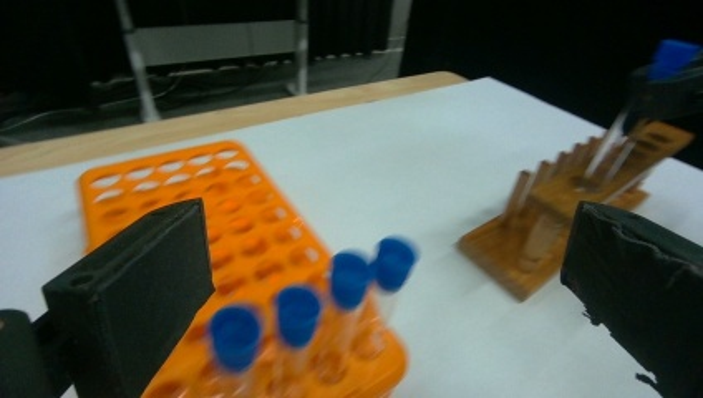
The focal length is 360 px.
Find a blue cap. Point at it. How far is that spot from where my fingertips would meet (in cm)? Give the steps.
Where the fingertips would meet: pixel (382, 223), depth ≈ 11.4 cm
Blue cap: pixel (299, 305), depth ≈ 11.9 cm
Forward = object depth - fingertip depth = 11.9 - 11.4 = 0.5 cm
Right of the fingertips ≈ -2.7 cm
Down from the fingertips ≈ 2.8 cm
Total distance = sqrt(forward^2 + right^2 + down^2) = sqrt(0.5^2 + (-2.7)^2 + 2.8^2) = 3.9 cm
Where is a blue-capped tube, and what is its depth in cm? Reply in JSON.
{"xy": [350, 277], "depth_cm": 12.6}
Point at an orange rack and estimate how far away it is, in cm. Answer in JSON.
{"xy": [269, 254], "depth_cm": 22.3}
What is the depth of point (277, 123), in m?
0.45
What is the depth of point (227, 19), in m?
1.92
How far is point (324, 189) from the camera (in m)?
0.36
